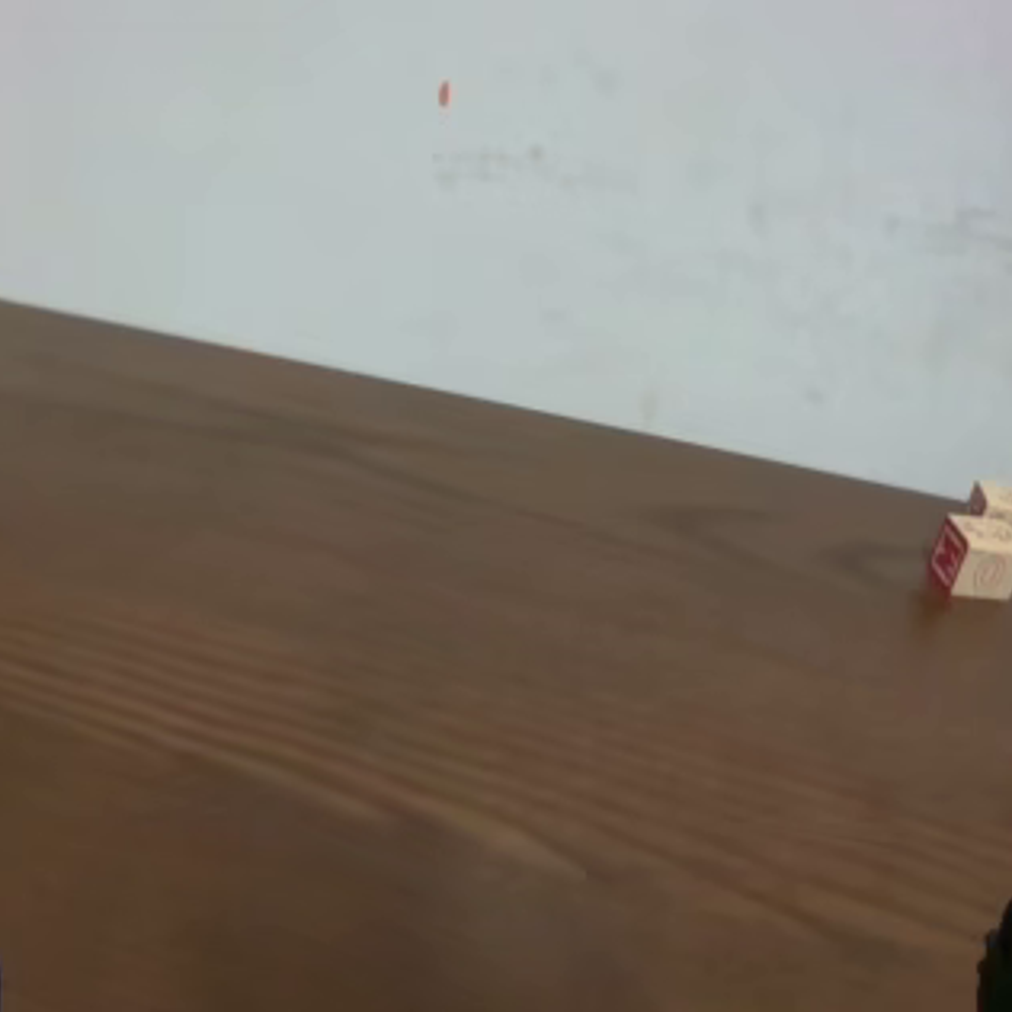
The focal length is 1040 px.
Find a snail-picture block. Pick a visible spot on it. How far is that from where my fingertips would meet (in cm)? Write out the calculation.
Where the fingertips would meet: at (480, 947), depth ≈ 9.5 cm
Snail-picture block: at (978, 555), depth ≈ 48.6 cm
Ahead = object depth − fingertip depth = 48.6 − 9.5 = 39.1 cm
Right of the fingertips ≈ 22.9 cm
Down from the fingertips ≈ -4.5 cm
Total distance = √(ahead² + right² + down²) = √(39.1² + 22.9² + (-4.5)²) = 45.5 cm
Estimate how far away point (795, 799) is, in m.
0.366
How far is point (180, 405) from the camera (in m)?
0.583
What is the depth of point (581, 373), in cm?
61.1
